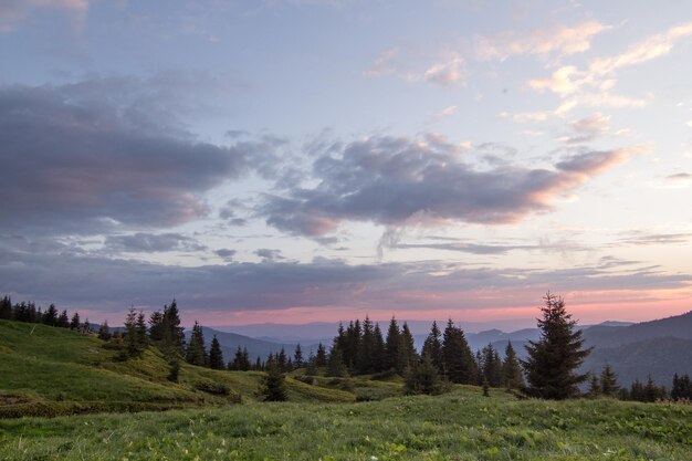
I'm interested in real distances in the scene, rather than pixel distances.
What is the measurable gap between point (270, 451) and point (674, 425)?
1723 centimetres

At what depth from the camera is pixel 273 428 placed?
1827cm

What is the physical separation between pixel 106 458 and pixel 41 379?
4066 cm

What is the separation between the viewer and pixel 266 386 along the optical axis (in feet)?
174

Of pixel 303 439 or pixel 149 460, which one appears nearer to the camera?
pixel 149 460

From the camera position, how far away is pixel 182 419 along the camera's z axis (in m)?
21.4

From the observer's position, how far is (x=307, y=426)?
19.0 metres

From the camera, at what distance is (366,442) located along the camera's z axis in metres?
14.3

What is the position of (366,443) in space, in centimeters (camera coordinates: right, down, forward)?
(67, 698, 1423)

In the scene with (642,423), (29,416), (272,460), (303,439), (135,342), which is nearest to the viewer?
(272,460)

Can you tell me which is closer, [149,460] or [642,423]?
[149,460]

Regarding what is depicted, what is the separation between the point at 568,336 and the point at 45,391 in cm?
5075

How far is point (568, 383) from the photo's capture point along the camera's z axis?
141 feet

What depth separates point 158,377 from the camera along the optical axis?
203 ft

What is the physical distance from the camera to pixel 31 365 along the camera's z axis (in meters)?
47.8

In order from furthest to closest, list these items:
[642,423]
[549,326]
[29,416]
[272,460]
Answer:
[549,326], [29,416], [642,423], [272,460]

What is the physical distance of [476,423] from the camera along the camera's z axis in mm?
20094

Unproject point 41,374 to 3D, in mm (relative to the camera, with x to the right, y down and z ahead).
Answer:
(-31734, 14974, 45312)

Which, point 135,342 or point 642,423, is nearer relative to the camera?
point 642,423

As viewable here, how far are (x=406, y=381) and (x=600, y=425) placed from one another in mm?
45496

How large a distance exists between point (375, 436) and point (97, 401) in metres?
33.5

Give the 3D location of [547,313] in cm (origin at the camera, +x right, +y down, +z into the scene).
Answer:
(2121, 872, 4572)

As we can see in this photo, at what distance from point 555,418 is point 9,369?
5152cm
